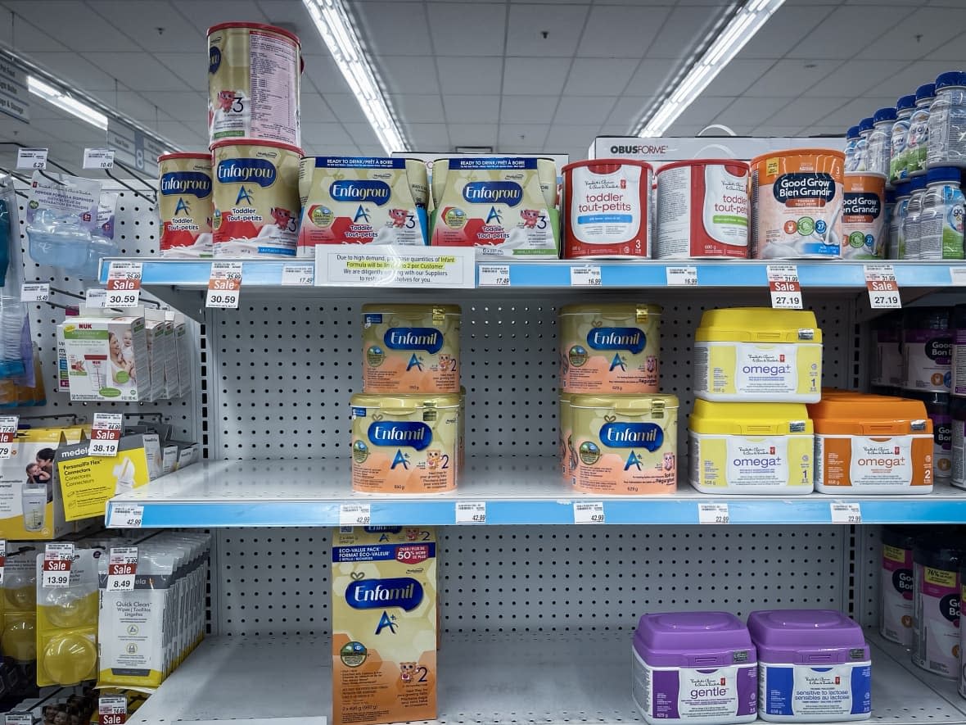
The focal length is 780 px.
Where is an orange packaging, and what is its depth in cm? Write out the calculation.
Location: (871, 445)
Edge pixels: (815, 431), (932, 458)
Size in pixels = sqrt((932 - 815)**2 + (458 - 431)**2) = 120 px
True size ~ 16.2 cm
Distance from the camera = focal length * true size / size in pixels = 780 * 16.2 / 120 = 105.3 cm
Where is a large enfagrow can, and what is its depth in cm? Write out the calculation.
Location: (253, 83)
Edge pixels: (246, 22), (262, 140)
Size in pixels = sqrt((262 - 246)**2 + (140 - 22)**2) = 119 px
True size ~ 15.6 cm
Distance from the camera = focal length * true size / size in pixels = 780 * 15.6 / 119 = 102.3 cm
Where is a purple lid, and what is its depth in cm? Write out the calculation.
Location: (806, 637)
Edge pixels: (749, 630), (868, 645)
Size in pixels = sqrt((868 - 749)**2 + (645 - 630)**2) = 120 px
True size ~ 16.5 cm
Distance from the camera = focal length * true size / size in pixels = 780 * 16.5 / 120 = 107.2 cm
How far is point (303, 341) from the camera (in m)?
1.319
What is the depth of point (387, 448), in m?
1.053
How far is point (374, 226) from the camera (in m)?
1.054
